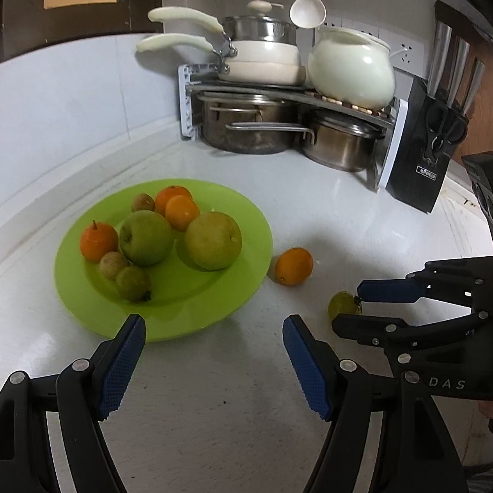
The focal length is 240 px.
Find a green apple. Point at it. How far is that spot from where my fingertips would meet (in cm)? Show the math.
Where the fingertips would meet: pixel (214, 318), depth ≈ 13.1 cm
Green apple: pixel (213, 242), depth ≈ 18.8 cm
Ahead = object depth - fingertip depth = 18.8 - 13.1 = 5.7 cm
Right of the fingertips ≈ 0.0 cm
Down from the fingertips ≈ -4.5 cm
Total distance = sqrt(ahead^2 + right^2 + down^2) = sqrt(5.7^2 + 0.0^2 + (-4.5)^2) = 7.3 cm
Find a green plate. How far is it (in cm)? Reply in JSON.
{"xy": [192, 298], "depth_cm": 18.8}
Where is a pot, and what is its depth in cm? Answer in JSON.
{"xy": [224, 109], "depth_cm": 31.9}
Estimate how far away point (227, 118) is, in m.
0.37
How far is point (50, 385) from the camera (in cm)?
6.3
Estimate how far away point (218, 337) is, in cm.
17.6
